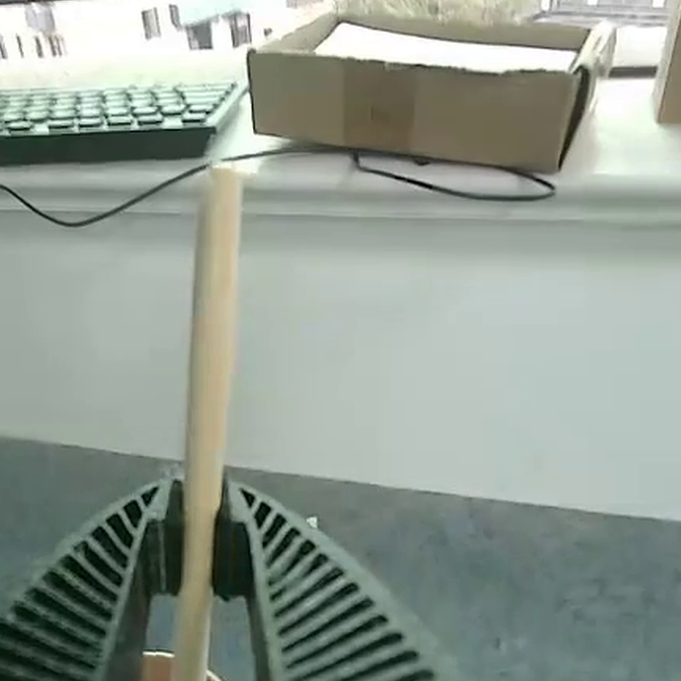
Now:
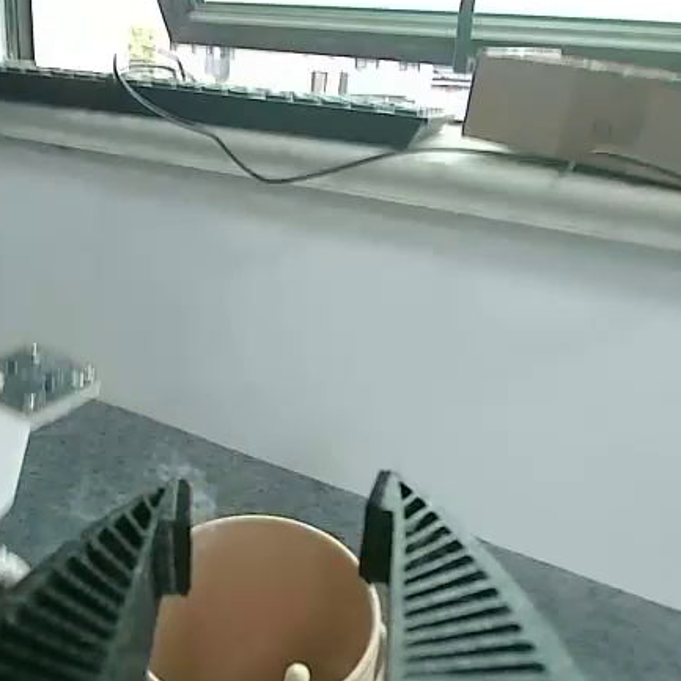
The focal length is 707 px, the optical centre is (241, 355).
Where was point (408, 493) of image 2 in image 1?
on the gripper
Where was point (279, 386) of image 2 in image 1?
[153, 397]
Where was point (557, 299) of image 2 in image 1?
[379, 279]
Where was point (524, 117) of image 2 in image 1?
[305, 113]
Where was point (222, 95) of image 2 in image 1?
[3, 135]
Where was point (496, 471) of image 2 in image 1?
[367, 433]
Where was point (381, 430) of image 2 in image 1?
[258, 418]
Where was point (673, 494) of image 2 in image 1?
[519, 424]
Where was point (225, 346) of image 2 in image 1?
[90, 371]
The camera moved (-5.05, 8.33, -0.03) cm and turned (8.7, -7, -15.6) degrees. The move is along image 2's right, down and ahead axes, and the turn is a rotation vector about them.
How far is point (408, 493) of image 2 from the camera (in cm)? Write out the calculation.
In image 1: it moves with the camera, so can't triangulate
Depth ≈ 11.6 cm
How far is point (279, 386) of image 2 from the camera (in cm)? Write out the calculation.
In image 1: (153, 397)
Lens distortion: small
Without the rotation = (153, 397) rotated by (-8.7, 7, 15.6) degrees = (215, 491)
Parallax in y = 491 − 386 = 105 px
Pixels from centre = 491 − 355 = 136 px
Depth = (focal length × move down − pixels from centre × move ahead) ÷ parallax = (707 × 8.33 − 136 × (-0.03)) ÷ 105 = (5889.31 − (-4.08)) ÷ 105 = 5893.39 ÷ 105 = 56.1 cm
